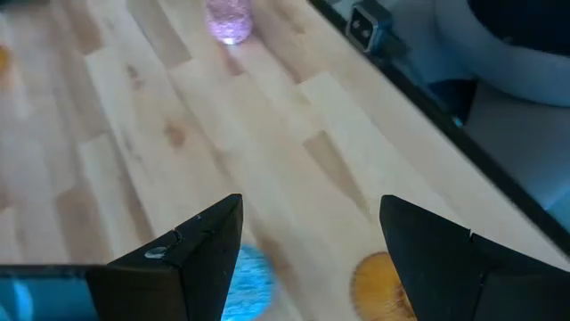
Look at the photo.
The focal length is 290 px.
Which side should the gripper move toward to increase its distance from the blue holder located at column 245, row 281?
right
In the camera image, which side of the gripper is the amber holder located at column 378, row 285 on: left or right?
right
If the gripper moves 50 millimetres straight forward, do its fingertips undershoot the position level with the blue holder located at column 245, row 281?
yes
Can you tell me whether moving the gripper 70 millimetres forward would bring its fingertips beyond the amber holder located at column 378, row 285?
no
